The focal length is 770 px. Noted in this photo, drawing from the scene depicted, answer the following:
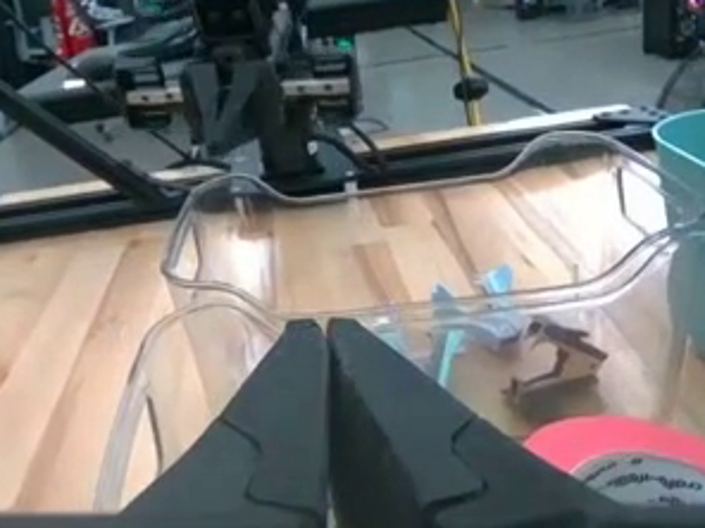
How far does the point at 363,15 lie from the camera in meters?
1.149

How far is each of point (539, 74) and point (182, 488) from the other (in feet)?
14.005

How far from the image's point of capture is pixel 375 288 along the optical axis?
22.18 inches

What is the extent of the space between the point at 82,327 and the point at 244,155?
0.318 m

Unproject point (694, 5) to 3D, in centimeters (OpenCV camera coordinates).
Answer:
(180.3, -138.4, 429.1)

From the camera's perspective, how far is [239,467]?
65mm

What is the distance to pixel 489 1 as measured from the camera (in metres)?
5.239

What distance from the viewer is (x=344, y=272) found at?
59.4 centimetres

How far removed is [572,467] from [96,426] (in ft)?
0.873

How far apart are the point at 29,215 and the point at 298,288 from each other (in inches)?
14.23

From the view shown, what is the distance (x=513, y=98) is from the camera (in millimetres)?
3582

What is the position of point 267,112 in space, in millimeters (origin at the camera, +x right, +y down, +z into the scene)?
(-64, -112, 567)

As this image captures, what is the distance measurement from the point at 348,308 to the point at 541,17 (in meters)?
5.169

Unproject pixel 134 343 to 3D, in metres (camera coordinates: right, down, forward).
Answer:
(-0.150, 0.055, 0.521)

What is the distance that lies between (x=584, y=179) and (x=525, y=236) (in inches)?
5.43

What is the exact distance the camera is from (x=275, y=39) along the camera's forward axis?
0.586 meters

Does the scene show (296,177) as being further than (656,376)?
Yes

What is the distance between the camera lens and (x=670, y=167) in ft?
1.319

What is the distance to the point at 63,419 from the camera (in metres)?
0.444
